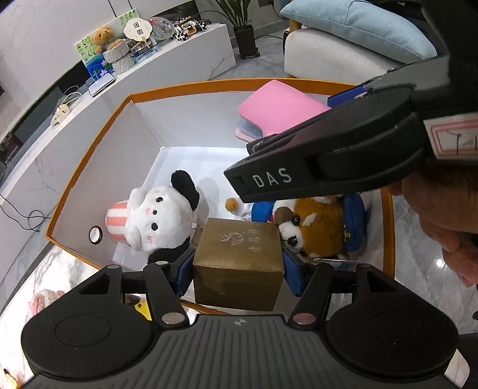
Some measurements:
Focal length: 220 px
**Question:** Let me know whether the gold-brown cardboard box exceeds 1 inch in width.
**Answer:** Yes

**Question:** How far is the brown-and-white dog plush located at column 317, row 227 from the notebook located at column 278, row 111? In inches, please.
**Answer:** 3.5

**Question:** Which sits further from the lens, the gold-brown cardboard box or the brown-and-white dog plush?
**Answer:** brown-and-white dog plush

